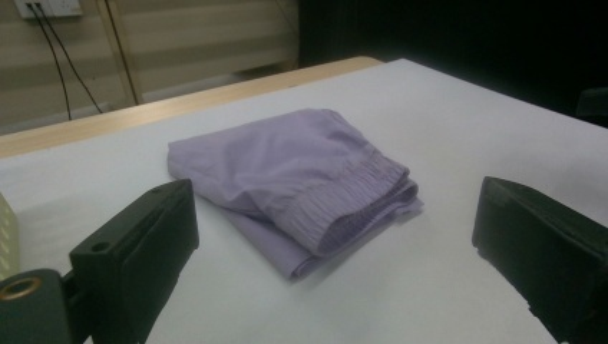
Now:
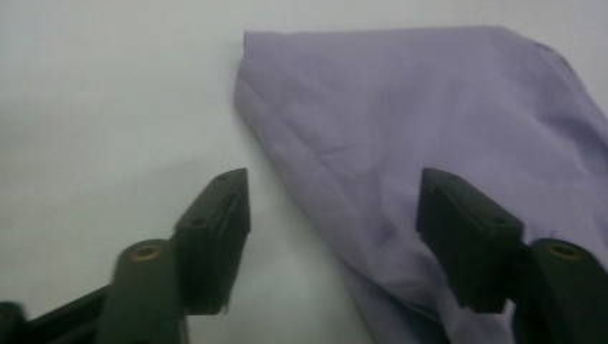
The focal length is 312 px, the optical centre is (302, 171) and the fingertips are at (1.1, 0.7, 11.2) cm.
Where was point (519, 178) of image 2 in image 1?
[314, 160]
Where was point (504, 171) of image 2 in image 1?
[305, 159]
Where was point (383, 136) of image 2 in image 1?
[235, 157]
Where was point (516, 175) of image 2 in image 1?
[312, 159]
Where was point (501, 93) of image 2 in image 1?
[303, 133]
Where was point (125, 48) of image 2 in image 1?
[112, 164]
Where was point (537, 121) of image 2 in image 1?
[323, 138]
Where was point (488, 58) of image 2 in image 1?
[297, 121]
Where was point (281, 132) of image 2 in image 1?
[188, 171]
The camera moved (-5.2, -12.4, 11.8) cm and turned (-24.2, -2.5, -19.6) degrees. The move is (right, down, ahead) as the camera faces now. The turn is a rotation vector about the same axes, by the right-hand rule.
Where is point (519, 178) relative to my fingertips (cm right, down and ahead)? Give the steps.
Match in image 1: (314, 160)
Lens distortion: small
With the camera's turn undone = (314, 160) rotated by (24.2, 2.5, 19.6) degrees = (357, 28)
Parallax in x = 357 - 519 = -162 px
Pixels from centre = 357 - 302 = 55 px
Depth = (focal length * move right - pixels from centre * move ahead) / parallax = (312 * (-5.2) - 55 * 11.8) / (-162) = (-1622.4 - 649) / (-162) = -2271.4 / (-162) = 14.0 cm
Right of the camera ~ 9.9 cm
Down from the camera ~ 0.3 cm
Offset = (right, down, depth) - fingertips = (9.9, 0.3, 14.0) - (1.1, 0.7, 11.2) = (8.8, -0.4, 2.8) cm
Would the fingertips close on that exact spot? no
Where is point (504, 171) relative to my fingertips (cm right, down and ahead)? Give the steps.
Match in image 1: (305, 159)
Lens distortion: small
With the camera's turn undone = (305, 159) rotated by (24.2, 2.5, 19.6) degrees = (348, 23)
Parallax in x = 348 - 504 = -156 px
Pixels from centre = 348 - 302 = 46 px
Depth = (focal length * move right - pixels from centre * move ahead) / parallax = (312 * (-5.2) - 46 * 11.8) / (-156) = (-1622.4 - 542.8) / (-156) = -2165.2 / (-156) = 13.9 cm
Right of the camera = (x - centre x) * depth / focal length = (504 - 302) * 13.9 / 312 = 9.0 cm
Down from the camera = (y - centre y) * depth / focal length = (171 - 171) * 13.9 / 312 = 0.0 cm
Offset = (right, down, depth) - fingertips = (9.0, 0.0, 13.9) - (1.1, 0.7, 11.2) = (7.9, -0.7, 2.7) cm
Would the fingertips close on that exact spot? no
